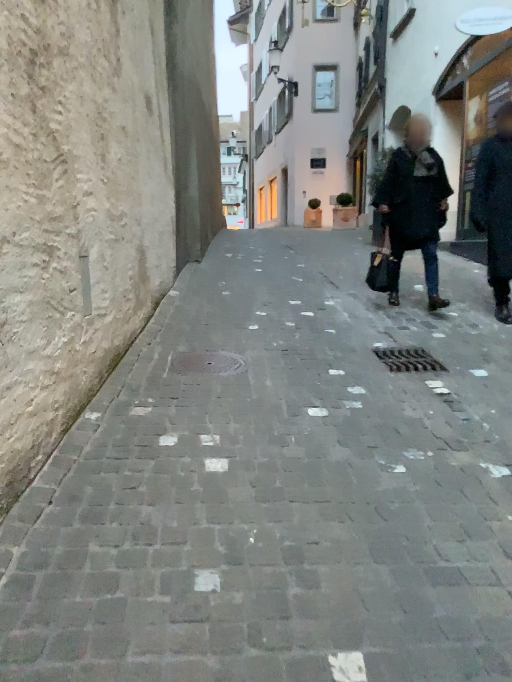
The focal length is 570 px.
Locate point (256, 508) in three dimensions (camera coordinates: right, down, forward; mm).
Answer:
(4, 618, 1989)

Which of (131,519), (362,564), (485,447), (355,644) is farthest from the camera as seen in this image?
(485,447)

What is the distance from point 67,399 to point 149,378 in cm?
80

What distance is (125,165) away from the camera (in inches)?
147

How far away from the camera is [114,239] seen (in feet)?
11.0

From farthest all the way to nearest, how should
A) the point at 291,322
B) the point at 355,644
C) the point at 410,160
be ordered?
the point at 410,160
the point at 291,322
the point at 355,644

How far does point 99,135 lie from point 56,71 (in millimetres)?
675

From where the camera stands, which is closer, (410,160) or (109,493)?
(109,493)

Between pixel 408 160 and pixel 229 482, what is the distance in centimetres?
366

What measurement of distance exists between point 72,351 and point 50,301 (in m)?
0.33

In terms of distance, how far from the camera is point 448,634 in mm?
1474

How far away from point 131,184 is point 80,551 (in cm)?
276

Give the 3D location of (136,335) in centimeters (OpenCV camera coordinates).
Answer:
(-84, 2, 398)

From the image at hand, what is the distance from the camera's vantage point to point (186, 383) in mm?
3152

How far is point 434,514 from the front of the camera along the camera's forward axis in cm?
200

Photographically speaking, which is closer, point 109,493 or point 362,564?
point 362,564

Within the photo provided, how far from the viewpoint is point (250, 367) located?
11.3 feet

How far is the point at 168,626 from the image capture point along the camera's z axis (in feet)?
4.79

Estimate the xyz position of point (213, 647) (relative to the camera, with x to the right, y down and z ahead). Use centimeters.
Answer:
(-10, 78, 140)

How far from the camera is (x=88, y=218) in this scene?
282 centimetres

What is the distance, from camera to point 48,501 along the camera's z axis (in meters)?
1.98

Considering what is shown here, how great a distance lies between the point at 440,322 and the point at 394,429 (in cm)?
215

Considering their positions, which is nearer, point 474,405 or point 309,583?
point 309,583
